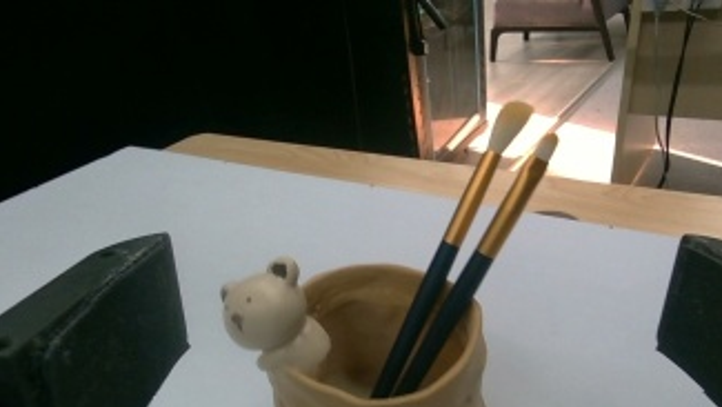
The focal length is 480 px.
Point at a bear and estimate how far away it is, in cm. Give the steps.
Location: (272, 328)
Edge pixels: (253, 276), (292, 368)
Size in pixels = sqrt((292 - 253)^2 + (368 - 276)^2) = 100 px
True size ≈ 3.2 cm
Distance from the camera = focal length * true size / size in pixels = 480 * 3.2 / 100 = 15.4 cm
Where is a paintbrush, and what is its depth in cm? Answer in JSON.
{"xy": [514, 114], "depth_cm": 16.9}
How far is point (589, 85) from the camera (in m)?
2.570
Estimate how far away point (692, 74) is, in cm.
120.2
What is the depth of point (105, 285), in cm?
6.9
